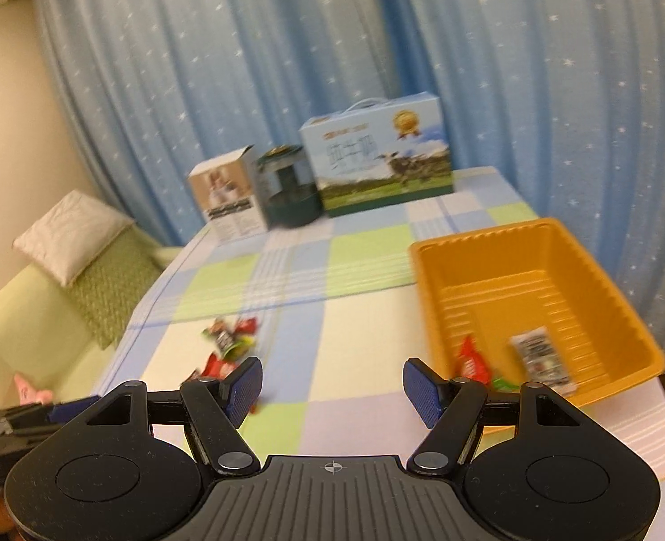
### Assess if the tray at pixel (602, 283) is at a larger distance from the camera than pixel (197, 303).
No

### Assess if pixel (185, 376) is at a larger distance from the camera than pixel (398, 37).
No

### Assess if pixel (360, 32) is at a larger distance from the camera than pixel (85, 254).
No

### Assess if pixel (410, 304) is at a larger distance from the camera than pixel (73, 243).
No

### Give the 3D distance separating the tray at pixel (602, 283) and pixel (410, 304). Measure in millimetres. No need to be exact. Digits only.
246

